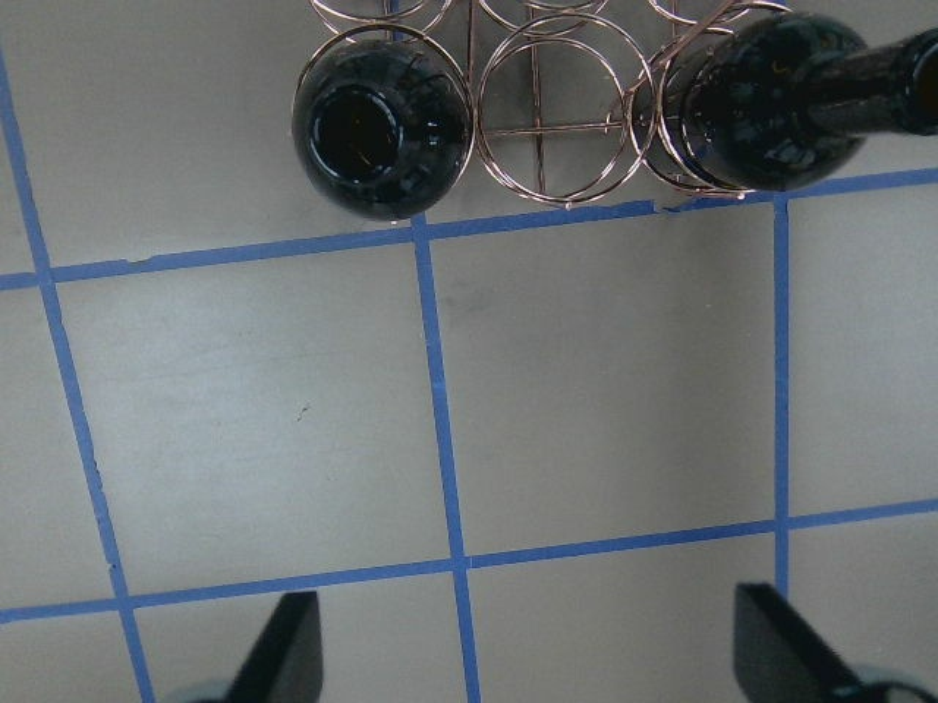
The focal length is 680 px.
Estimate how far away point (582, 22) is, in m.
0.408
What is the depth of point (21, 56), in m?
0.407
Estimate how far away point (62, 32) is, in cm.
40.5
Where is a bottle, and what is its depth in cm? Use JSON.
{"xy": [383, 117], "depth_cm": 18.2}
